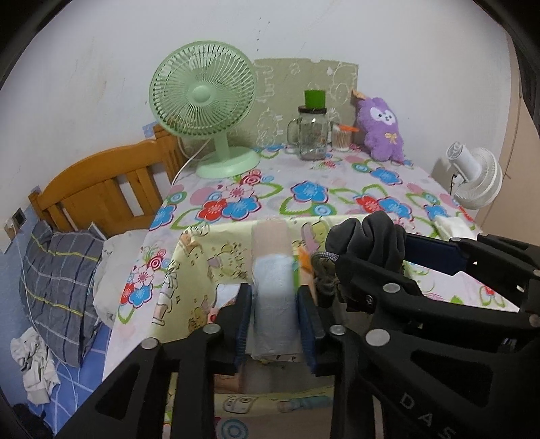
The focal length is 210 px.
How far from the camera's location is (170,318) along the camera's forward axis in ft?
0.446

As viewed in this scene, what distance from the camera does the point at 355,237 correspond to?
0.117 metres

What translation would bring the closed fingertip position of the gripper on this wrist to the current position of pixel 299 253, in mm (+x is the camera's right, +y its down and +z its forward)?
(26, -18, 64)

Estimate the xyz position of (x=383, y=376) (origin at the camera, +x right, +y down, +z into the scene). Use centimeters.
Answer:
(2.8, 3.6, 3.8)

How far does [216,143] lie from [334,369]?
52.7cm

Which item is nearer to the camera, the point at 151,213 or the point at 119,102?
the point at 119,102

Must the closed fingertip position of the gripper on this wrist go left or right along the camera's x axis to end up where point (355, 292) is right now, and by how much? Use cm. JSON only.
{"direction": "right", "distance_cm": 4.1}

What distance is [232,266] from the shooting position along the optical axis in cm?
21.9

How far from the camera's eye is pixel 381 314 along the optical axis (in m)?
0.064

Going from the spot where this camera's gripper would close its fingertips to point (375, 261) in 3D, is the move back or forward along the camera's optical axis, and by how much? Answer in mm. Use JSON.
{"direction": "back", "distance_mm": 24}

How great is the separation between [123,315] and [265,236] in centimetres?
24.7

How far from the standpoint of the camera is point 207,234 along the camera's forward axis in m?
0.191

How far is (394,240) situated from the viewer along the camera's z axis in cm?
10.7

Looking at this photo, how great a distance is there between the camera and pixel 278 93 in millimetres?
502

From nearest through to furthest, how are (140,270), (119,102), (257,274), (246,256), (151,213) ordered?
(257,274) → (246,256) → (140,270) → (119,102) → (151,213)

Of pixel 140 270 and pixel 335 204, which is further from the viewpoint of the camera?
pixel 335 204

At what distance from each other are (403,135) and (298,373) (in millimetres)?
815

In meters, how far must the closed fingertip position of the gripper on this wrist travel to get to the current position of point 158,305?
0.085

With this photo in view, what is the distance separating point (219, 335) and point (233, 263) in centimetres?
14.4

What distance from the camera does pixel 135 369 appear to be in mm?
49

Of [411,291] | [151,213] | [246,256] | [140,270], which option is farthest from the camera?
[151,213]

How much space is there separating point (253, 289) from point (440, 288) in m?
0.274

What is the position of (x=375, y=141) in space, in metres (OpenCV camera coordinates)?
(0.293, -0.267, 0.496)

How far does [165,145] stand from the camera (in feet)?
1.708

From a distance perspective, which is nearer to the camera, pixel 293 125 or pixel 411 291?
pixel 411 291

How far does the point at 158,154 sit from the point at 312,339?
2.177 feet

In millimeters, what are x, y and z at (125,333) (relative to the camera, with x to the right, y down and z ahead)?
(-194, 129, 202)
